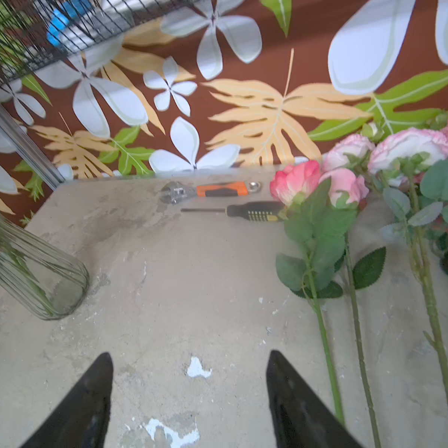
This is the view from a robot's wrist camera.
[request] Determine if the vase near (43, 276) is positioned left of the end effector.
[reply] Yes.
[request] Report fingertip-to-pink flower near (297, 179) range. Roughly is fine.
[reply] 31 centimetres away.
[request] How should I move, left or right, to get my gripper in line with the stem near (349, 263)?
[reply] Right, judging by the image.
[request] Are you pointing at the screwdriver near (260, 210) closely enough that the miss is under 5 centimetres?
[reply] No.
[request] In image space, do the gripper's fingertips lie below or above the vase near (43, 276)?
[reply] In the photo, the gripper's fingertips are below the vase near (43, 276).
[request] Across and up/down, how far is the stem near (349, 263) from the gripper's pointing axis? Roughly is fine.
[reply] Aligning the claw with the stem near (349, 263) in the gripper's frame takes 19 centimetres right and 8 centimetres down.
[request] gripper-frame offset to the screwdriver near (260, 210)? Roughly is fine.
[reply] The gripper should go 11 centimetres right, 7 centimetres down and 29 centimetres forward.
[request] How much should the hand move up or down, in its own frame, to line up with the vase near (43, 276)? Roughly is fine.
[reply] For the arm to point straight at the vase near (43, 276), its up/down shift in the gripper's own frame is 15 centimetres down.
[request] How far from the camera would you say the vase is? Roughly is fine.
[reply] It's 38 centimetres away.
